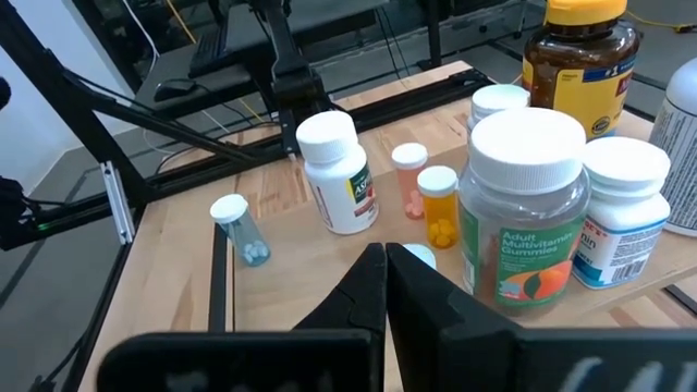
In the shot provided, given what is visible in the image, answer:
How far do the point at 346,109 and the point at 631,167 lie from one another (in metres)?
0.671

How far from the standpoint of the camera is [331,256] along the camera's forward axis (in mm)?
288

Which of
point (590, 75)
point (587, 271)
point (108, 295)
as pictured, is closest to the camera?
point (587, 271)

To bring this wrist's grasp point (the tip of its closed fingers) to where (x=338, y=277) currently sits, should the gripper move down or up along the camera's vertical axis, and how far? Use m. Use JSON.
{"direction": "down", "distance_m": 0.043}

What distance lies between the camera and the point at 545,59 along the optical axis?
0.817 ft

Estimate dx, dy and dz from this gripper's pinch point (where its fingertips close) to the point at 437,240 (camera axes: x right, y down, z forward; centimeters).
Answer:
(5.1, 1.4, 15.6)

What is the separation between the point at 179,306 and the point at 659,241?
1.702ft

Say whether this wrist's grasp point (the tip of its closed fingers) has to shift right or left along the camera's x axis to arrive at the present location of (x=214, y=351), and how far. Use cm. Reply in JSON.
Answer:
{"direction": "left", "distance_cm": 2.4}

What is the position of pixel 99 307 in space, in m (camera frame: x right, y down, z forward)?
(-0.375, 0.163, 0.510)

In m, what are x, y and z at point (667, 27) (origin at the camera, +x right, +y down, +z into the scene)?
(2.277, -1.235, 2.556)

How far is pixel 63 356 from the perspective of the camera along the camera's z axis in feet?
1.463

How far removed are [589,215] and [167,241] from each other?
605 millimetres

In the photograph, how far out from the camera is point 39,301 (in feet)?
6.063

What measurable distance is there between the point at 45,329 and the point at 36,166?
1.941 metres

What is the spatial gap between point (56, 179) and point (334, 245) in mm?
3706

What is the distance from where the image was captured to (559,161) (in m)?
0.147

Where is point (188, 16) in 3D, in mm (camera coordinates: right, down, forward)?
(-1536, -1656, 3216)

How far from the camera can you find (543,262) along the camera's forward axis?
17.5 centimetres

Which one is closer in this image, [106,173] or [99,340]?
[99,340]

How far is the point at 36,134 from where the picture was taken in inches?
116.85

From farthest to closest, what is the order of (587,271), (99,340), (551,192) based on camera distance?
(99,340)
(587,271)
(551,192)

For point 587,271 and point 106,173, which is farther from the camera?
point 106,173

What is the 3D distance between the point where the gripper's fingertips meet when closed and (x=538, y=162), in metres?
0.084

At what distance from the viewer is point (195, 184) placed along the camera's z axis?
704 mm

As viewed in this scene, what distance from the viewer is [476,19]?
357.3 cm

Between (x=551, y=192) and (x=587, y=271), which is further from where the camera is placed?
(x=587, y=271)

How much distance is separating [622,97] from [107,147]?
0.742 metres
